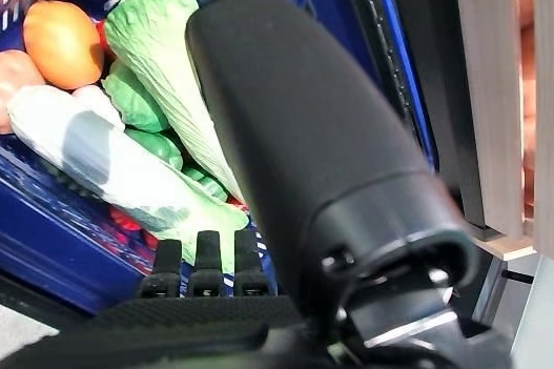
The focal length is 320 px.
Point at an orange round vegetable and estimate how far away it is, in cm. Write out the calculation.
Pixel: (61, 38)
Edge pixels: (29, 54), (97, 32)
Size in pixels = √((97 − 29)² + (54 − 32)²) = 71 px
True size ≈ 6.8 cm
Depth = focal length × true size / size in pixels = 320 × 6.8 / 71 = 30.6 cm
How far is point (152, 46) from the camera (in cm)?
26.2
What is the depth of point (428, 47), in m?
0.282
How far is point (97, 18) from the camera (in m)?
0.335
